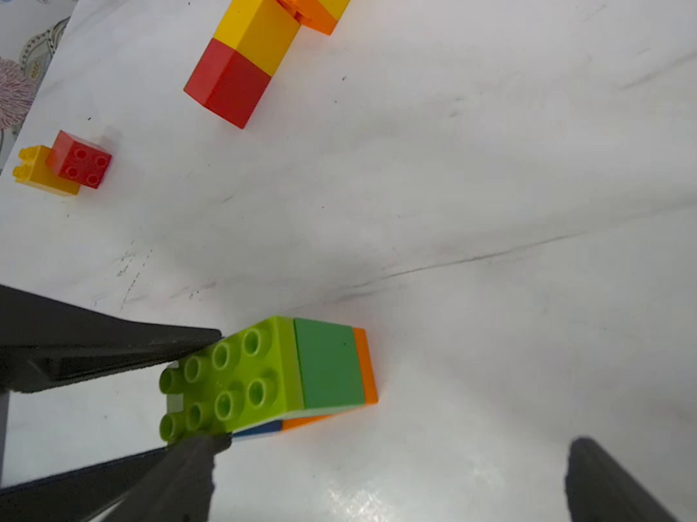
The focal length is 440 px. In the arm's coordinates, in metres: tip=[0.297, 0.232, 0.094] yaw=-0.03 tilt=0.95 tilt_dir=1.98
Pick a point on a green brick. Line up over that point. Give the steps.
Green brick: pixel (326, 340)
Going straight down, the gripper lands at: (503, 444)
Gap right in the picture ≈ -0.053 m
Gap up in the picture ≈ 0.034 m
Picture right, in the arm's axes = (cos(yaw), sin(yaw)) = (cos(-0.03), sin(-0.03)) = (1.000, -0.030)
Picture up, in the arm's axes = (-sin(yaw), cos(yaw)) = (0.030, 1.000)
Move = gap right × picture right + gap up × picture up = -0.053 × (1.000, -0.030) + 0.034 × (0.030, 1.000) = (-0.052, 0.036) m
New position = tip + move = (0.297, 0.232) + (-0.052, 0.036) = (0.245, 0.268) m
Distance to move = √((-0.052)² + 0.036²) = 0.063 m
Lined up before the move (within 0.02 m)? 0.063 ≥ 0.02, so no
